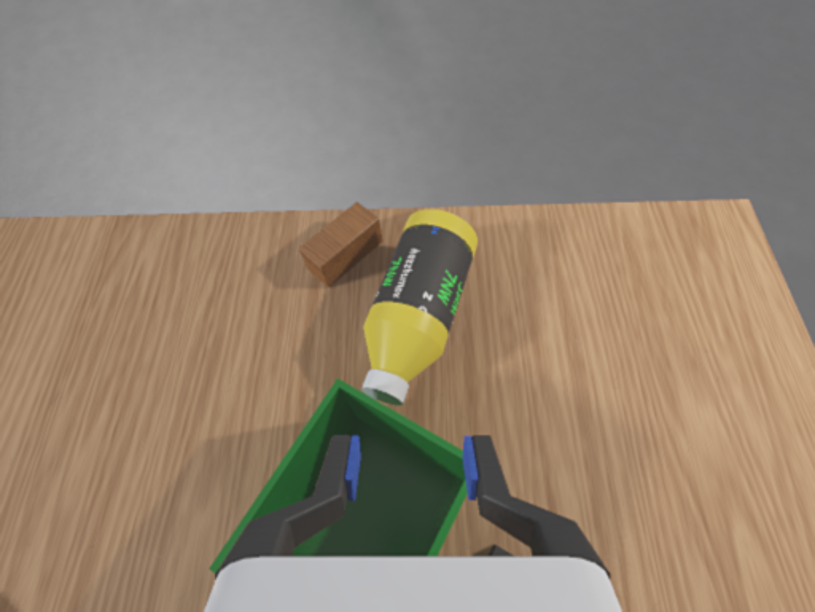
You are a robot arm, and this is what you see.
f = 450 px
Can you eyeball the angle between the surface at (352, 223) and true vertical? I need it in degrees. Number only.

90

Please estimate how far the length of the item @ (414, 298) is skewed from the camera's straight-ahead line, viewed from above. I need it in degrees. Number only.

24

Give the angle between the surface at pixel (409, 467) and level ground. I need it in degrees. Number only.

0

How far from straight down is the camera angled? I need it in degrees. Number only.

28

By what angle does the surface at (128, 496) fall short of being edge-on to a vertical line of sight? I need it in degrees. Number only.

90

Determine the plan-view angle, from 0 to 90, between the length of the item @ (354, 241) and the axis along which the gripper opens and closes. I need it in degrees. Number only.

46

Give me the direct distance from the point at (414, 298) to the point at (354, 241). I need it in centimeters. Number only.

9

